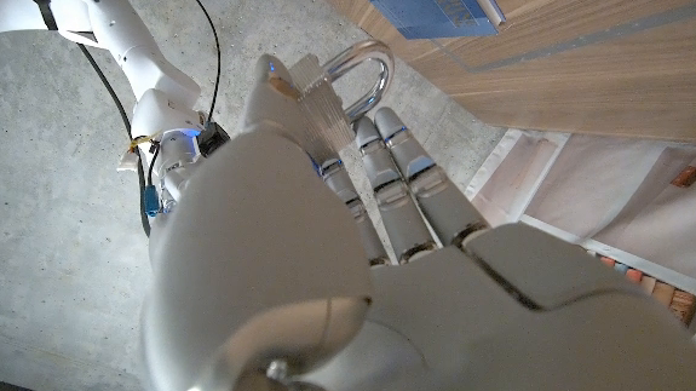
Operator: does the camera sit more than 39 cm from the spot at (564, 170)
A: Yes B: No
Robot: A
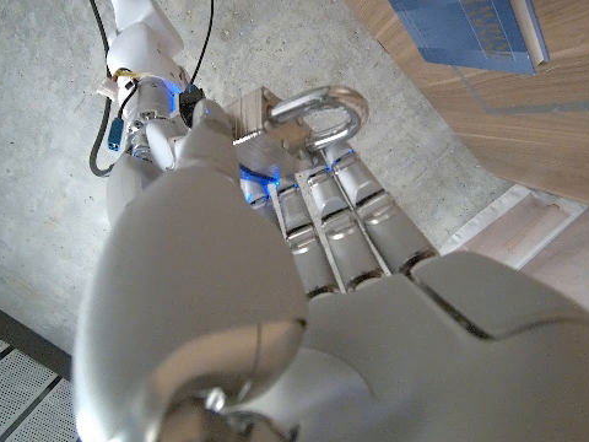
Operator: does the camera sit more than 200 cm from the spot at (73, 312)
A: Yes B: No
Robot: B
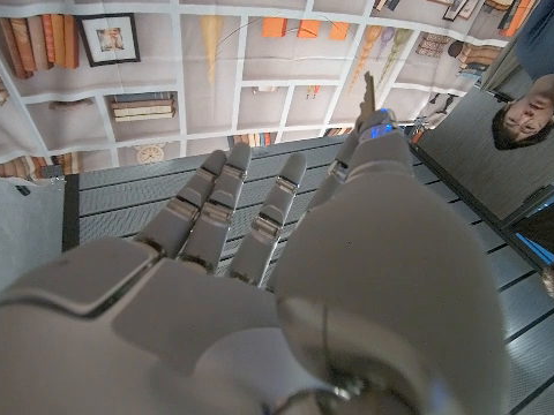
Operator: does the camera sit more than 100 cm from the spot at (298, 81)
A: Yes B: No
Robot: B
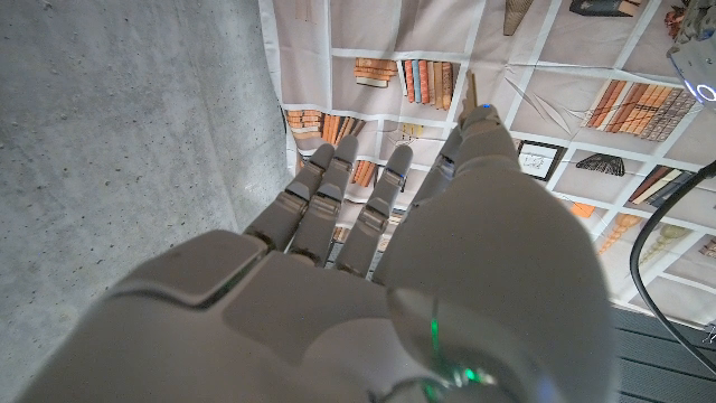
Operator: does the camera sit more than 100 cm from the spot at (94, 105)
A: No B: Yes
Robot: A
